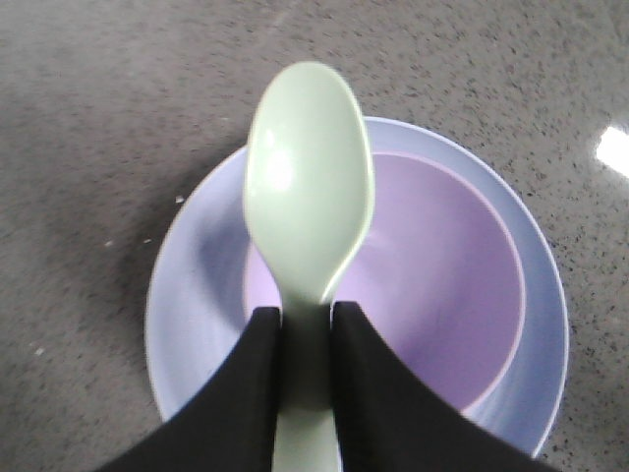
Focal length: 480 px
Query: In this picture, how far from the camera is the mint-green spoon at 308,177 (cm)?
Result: Estimated at 13 cm.
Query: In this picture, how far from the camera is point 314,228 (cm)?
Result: Estimated at 12 cm.
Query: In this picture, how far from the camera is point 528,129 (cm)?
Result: Estimated at 32 cm.
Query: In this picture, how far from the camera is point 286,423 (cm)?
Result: Estimated at 11 cm.
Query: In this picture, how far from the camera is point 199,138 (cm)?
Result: Estimated at 31 cm.
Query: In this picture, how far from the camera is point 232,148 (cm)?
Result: Estimated at 31 cm.
